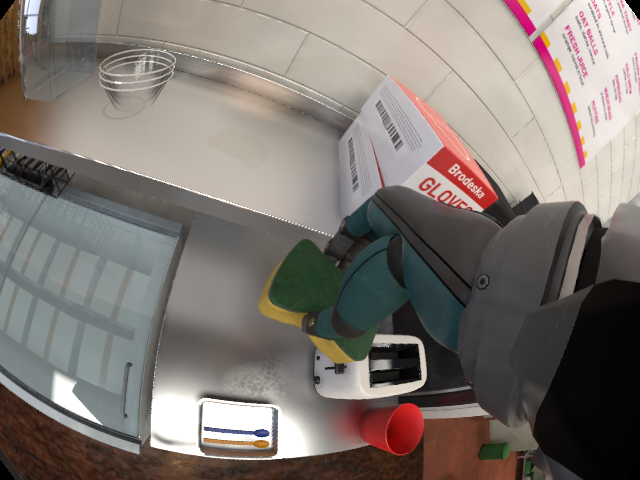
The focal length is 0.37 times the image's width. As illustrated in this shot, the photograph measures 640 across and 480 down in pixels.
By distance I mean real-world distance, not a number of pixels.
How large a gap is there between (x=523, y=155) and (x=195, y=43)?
856 mm

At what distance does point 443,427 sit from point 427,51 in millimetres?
2834

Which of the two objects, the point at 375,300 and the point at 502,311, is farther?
the point at 375,300

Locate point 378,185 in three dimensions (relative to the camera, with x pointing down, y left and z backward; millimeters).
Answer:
(-62, -67, -257)

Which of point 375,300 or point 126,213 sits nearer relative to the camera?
point 375,300

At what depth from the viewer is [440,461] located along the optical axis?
4.481 ft

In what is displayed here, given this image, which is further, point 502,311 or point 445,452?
point 445,452

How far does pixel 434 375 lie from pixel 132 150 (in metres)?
0.962

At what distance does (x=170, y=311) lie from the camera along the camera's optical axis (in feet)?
1.547

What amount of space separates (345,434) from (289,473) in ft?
3.460

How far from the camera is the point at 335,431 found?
0.499m

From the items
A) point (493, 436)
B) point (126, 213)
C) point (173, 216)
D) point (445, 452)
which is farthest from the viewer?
point (493, 436)

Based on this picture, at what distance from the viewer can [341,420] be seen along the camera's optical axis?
1.723 feet

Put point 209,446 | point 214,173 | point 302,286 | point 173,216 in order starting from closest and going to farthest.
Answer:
point 302,286 → point 214,173 → point 209,446 → point 173,216

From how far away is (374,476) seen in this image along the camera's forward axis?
1.110 m

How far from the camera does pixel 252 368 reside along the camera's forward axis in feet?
1.655

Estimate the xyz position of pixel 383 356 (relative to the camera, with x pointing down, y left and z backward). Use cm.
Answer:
(31.7, -17.3, -56.7)

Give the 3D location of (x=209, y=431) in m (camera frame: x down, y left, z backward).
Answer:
(0.437, 0.252, -0.364)

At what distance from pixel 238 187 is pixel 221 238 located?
43.4cm

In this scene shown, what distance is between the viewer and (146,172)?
20.3 centimetres

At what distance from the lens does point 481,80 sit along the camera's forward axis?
0.330m

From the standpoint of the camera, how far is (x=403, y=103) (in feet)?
0.833

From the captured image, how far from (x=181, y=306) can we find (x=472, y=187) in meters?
0.624
